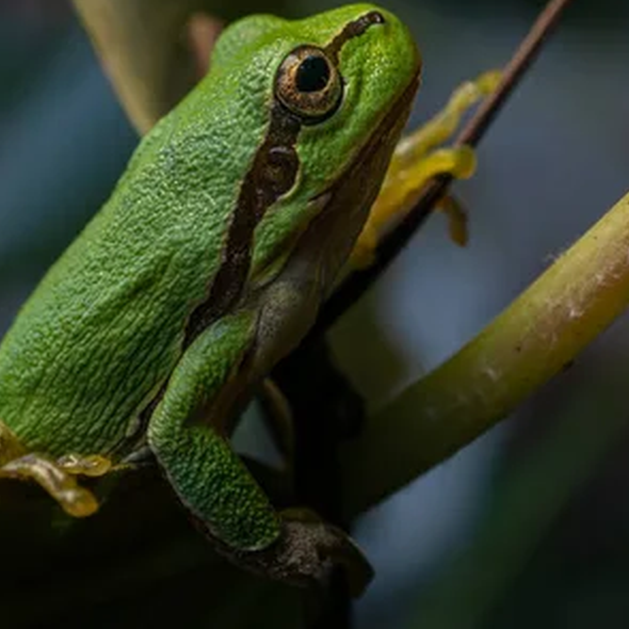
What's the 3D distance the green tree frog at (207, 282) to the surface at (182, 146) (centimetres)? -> about 0.9 cm
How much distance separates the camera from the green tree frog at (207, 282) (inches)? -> about 4.6 in
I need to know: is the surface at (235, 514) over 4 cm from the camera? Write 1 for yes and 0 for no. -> 1
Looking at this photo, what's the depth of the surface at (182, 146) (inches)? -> about 4.5 in
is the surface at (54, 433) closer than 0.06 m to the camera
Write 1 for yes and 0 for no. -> 0
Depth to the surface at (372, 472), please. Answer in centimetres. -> about 10.0 cm
